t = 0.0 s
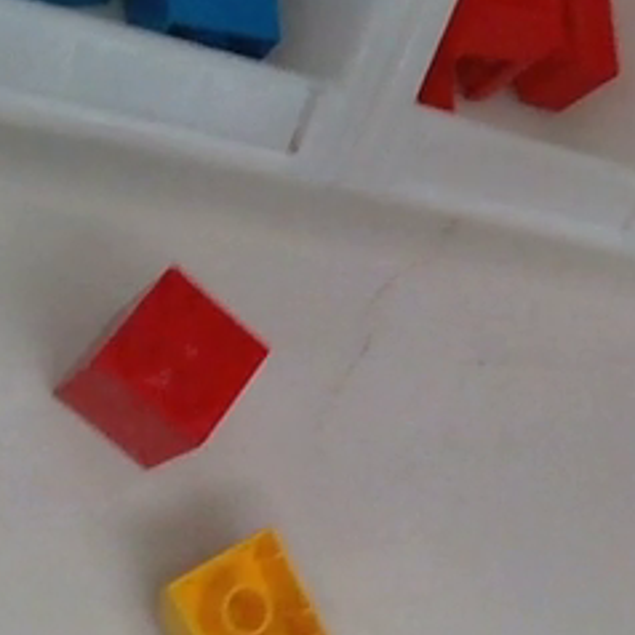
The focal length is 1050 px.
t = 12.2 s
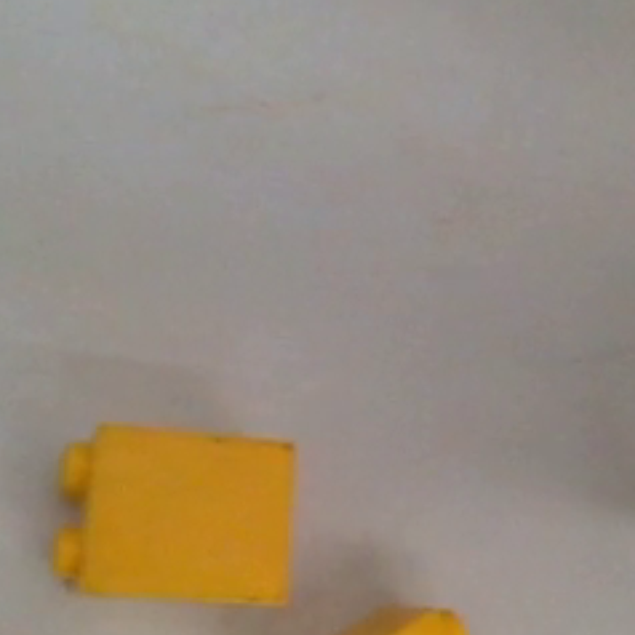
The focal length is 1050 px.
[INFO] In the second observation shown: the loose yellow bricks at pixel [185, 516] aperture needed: 40 millimetres
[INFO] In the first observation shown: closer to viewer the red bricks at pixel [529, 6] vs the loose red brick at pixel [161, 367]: The loose red brick
